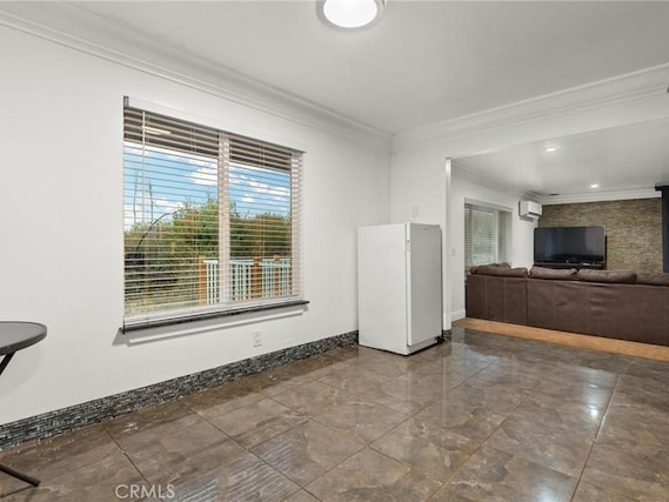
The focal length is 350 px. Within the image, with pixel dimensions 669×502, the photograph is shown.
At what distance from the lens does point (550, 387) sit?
8.81 feet

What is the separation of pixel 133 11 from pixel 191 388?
2.51 m

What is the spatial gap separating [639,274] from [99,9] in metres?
5.52

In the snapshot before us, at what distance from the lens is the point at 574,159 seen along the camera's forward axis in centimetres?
487

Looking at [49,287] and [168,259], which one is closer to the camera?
[49,287]

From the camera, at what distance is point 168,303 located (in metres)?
2.65

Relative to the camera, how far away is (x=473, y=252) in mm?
5968

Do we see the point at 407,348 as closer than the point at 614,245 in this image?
Yes

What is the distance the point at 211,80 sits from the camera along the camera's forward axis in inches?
110

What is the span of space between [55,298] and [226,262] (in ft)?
3.69

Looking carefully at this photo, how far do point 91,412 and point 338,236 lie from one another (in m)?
2.50

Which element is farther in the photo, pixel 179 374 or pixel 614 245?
pixel 614 245

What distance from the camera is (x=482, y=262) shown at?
6252 millimetres

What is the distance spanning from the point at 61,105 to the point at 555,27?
309 centimetres

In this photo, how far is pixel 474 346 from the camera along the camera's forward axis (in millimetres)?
3856

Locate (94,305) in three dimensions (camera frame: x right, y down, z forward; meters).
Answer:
(-1.51, 0.34, 2.27)

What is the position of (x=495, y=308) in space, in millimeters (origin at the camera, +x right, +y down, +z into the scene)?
(2364, 843, 5093)

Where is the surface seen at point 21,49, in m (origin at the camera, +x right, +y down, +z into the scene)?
(-1.76, -1.14, 2.05)

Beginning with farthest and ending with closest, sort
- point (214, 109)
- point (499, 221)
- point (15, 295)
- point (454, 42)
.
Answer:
1. point (499, 221)
2. point (214, 109)
3. point (454, 42)
4. point (15, 295)

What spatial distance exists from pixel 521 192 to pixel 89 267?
7689 millimetres

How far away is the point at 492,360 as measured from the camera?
11.0 feet

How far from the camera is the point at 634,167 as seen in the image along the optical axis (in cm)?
537

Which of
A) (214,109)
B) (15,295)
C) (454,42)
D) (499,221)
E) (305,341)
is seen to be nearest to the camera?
(15,295)
